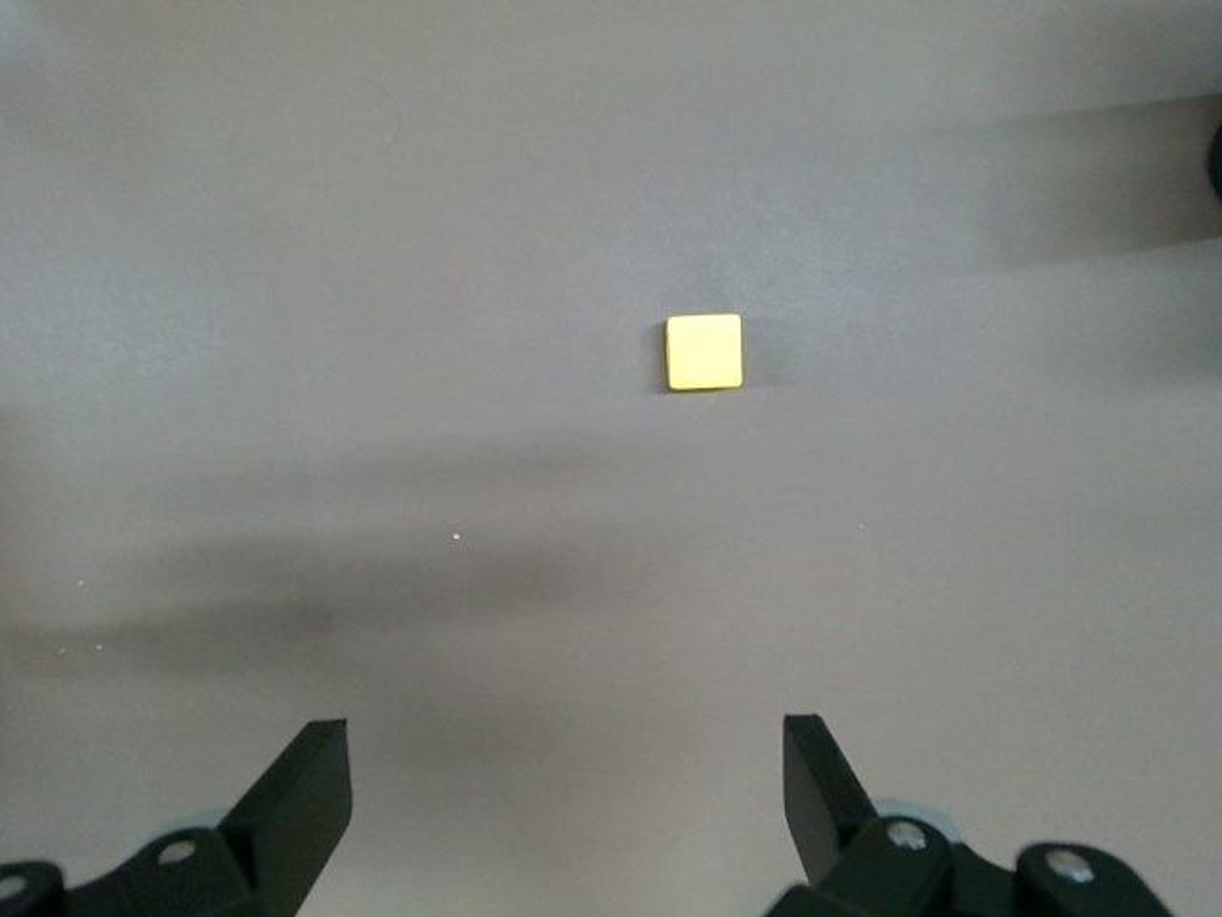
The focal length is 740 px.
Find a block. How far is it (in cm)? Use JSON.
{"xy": [701, 354], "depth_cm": 50.3}
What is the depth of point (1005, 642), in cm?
57.1
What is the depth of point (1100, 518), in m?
0.554
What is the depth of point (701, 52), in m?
0.522
